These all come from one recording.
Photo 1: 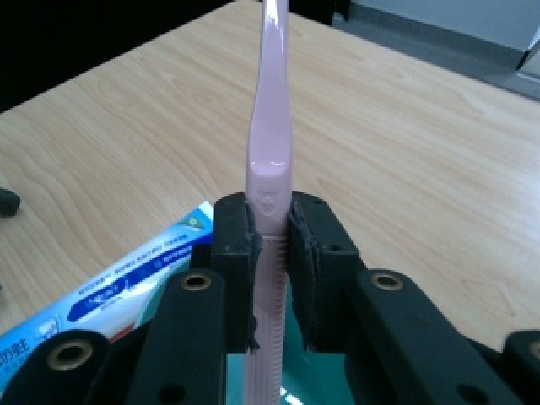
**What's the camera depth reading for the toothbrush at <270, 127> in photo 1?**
9.2 centimeters

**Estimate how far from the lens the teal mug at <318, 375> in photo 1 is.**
18.8 centimeters

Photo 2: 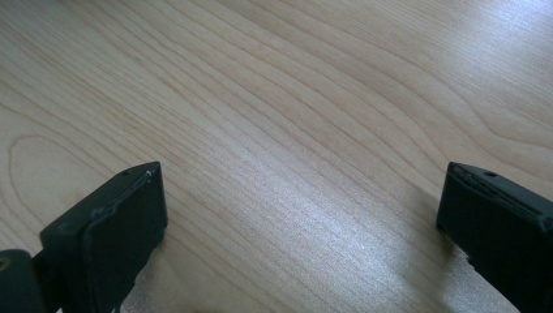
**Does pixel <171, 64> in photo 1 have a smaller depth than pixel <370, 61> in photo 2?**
no

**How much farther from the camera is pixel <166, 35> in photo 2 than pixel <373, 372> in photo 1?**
7.2 centimeters

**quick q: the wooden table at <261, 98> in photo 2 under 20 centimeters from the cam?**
yes

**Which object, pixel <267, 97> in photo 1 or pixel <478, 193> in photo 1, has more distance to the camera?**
pixel <478, 193> in photo 1

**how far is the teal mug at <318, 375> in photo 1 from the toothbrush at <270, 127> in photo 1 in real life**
14.5 centimeters

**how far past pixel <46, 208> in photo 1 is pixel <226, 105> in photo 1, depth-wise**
7.8 centimeters

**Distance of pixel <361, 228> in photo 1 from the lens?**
27.7 centimeters

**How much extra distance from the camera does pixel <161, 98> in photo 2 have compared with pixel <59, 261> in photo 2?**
6.9 centimeters

